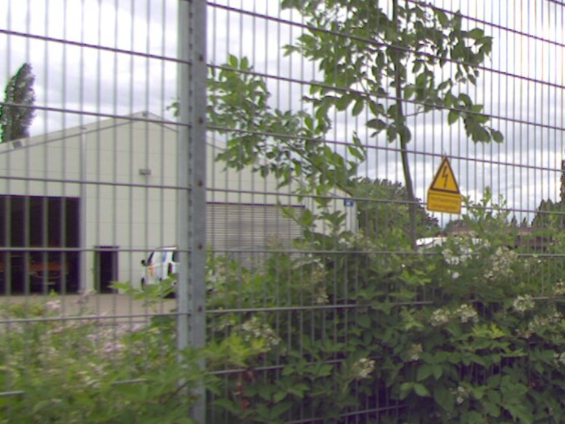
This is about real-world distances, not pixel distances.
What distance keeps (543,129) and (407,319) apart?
126 cm

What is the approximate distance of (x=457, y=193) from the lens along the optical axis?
3383 millimetres

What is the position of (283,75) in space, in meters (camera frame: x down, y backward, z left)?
(-0.47, -3.02, -0.02)

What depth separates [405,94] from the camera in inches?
138

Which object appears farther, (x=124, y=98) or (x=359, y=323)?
(x=359, y=323)

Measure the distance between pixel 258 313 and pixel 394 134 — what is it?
34.6 inches

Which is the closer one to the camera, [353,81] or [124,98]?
[124,98]

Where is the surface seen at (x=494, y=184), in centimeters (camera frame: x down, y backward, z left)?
(-14, -400, -108)

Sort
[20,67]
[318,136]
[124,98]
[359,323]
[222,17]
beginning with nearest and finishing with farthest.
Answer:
[20,67] < [124,98] < [222,17] < [359,323] < [318,136]

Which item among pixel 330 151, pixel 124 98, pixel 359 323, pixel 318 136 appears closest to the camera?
pixel 124 98

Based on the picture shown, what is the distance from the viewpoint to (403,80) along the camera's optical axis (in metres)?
3.49

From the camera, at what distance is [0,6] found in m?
2.49

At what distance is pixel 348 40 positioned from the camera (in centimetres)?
337

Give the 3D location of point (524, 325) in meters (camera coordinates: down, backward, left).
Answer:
(0.49, -3.47, -1.08)

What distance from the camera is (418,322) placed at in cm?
312

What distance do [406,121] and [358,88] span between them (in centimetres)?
43

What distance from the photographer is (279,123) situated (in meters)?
3.63

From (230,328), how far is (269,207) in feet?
119

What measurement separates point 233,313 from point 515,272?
4.53ft

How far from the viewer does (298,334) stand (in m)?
3.14

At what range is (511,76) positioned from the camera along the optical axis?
3578 millimetres

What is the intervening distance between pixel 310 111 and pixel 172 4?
0.95 meters

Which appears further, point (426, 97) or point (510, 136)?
point (510, 136)
